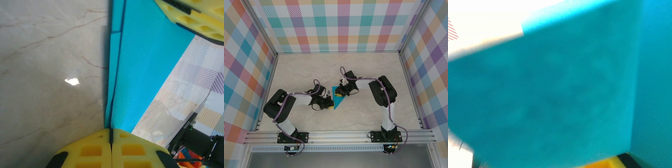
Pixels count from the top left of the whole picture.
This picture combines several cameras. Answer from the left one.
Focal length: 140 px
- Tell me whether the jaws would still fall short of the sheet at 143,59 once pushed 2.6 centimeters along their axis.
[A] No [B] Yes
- [A]
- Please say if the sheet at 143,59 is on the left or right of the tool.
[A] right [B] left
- [A]
